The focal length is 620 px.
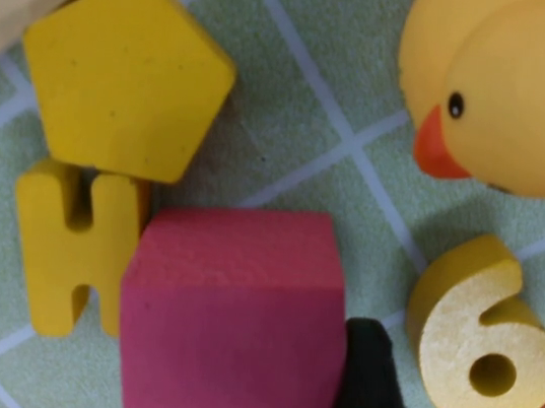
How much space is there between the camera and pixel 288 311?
0.090m

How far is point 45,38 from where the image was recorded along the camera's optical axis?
0.100 metres

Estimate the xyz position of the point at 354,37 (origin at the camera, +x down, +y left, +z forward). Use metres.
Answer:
(-0.030, -0.015, 0.112)

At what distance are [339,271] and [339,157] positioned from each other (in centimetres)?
3.1

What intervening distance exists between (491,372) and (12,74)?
11.1cm

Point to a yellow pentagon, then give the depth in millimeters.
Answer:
(124, 72), 101 millimeters

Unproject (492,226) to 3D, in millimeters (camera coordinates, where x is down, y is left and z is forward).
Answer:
(5, -44, 124)

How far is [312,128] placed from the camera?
0.383 ft

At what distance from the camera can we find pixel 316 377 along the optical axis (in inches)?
3.65

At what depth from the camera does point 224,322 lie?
0.091m

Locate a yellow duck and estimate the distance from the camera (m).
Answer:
(508, 72), 0.078 m

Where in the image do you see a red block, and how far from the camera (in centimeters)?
[235,326], 9.1 centimeters

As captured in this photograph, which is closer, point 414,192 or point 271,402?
point 271,402

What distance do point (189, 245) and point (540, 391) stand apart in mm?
76

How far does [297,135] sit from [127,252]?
3.8cm

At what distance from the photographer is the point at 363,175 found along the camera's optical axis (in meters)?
0.120

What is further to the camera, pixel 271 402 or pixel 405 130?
pixel 405 130

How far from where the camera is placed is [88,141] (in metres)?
0.105

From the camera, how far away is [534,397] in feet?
0.406
